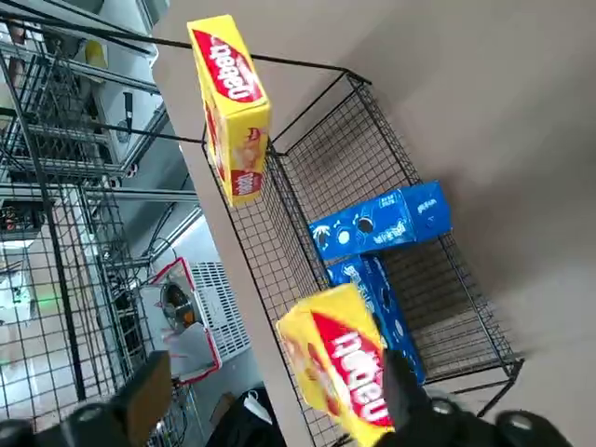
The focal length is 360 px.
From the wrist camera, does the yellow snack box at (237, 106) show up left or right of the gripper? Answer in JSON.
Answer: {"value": "left"}
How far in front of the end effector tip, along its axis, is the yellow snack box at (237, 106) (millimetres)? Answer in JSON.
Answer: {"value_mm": 122}
